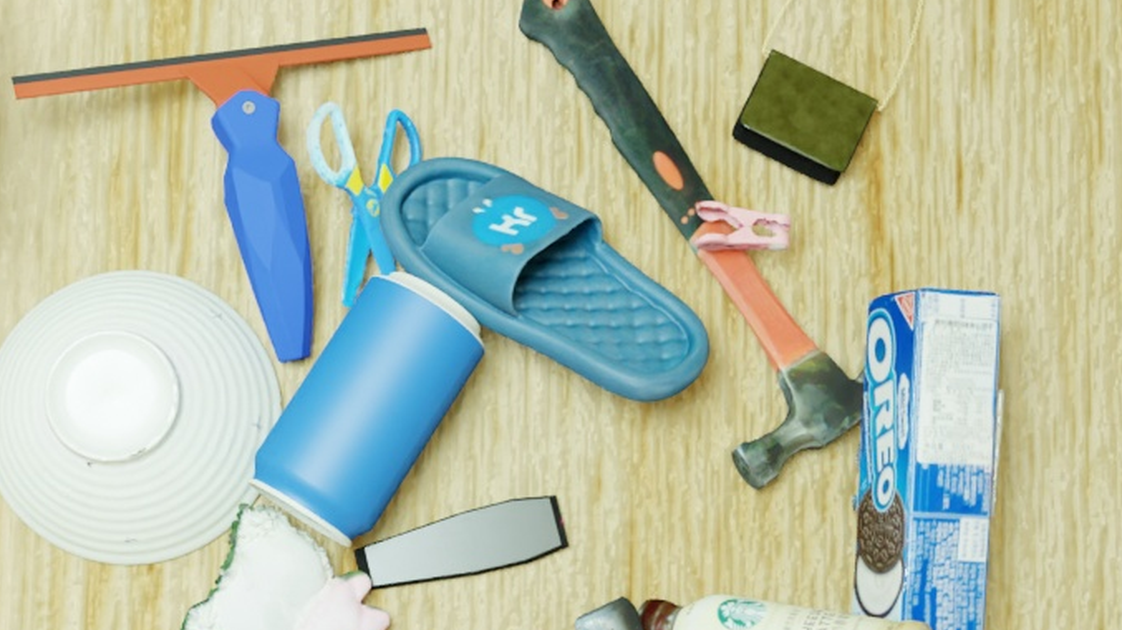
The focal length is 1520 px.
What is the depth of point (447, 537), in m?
0.892
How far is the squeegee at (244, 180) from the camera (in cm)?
89.0
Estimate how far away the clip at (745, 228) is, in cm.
88.9
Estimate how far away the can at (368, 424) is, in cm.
86.9
